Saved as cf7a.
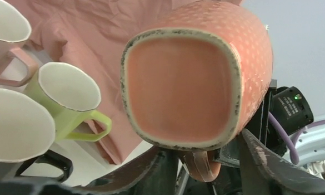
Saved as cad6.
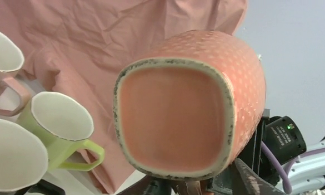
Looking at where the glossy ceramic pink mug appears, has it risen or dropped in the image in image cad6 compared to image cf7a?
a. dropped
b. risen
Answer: a
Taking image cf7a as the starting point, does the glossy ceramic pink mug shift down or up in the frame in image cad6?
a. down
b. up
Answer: a
